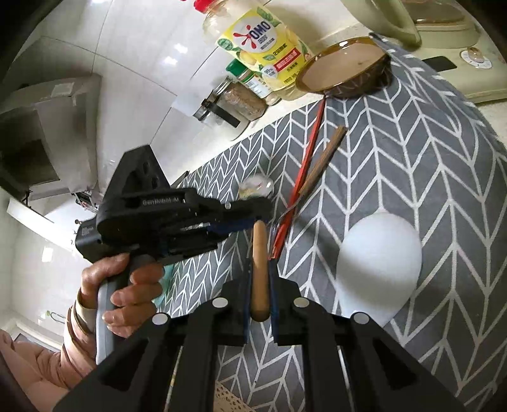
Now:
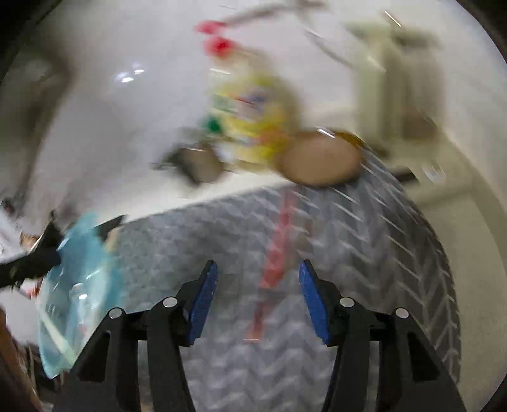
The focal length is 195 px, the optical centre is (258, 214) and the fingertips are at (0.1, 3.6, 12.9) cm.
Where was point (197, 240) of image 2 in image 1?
[243, 173]
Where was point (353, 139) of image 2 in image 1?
[368, 40]
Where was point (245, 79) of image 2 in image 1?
[242, 15]
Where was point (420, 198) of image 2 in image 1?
[466, 88]
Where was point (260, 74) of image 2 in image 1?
[255, 7]
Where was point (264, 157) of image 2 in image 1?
[291, 81]
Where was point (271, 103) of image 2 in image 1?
[276, 28]
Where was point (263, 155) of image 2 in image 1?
[289, 80]
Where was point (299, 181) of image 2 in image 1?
[323, 91]
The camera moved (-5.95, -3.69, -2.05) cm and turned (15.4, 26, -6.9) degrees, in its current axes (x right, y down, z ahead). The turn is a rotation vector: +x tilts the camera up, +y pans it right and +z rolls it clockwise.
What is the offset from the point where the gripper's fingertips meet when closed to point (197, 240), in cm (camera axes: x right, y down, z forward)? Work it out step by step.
In image 1: (243, 173)
Lens distortion: small
Corrected for the turn = (243, 173) rotated by (-15.4, -26, 6.9) degrees = (148, 217)
Disparity in x = 148 - 197 = -49 px
Pixels from centre = 148 - 258 = -110 px
Depth = (focal length * move right - pixels from centre * move ahead) / disparity = (195 * (-5.95) - (-110) * (-2.05)) / (-49) = (-1160.25 - 225.5) / (-49) = -1385.75 / (-49) = 28.3 cm
Right of the camera ~ -9.1 cm
Down from the camera ~ 3.9 cm
Offset = (right, down, depth) - fingertips = (-9.1, 3.9, 28.3) - (0.1, 3.6, 12.9) = (-9.2, 0.3, 15.4) cm
Between the fingers? no
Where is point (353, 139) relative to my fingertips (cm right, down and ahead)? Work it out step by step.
In image 1: (368, 40)
Lens distortion: too large to triangulate
Depth by eye ~ 26.7 cm
Right of the camera ~ 15.2 cm
Down from the camera ~ -12.0 cm
Offset = (right, down, depth) - fingertips = (15.2, -12.0, 26.7) - (0.1, 3.6, 12.9) = (15.1, -15.6, 13.8) cm
Between the fingers? no
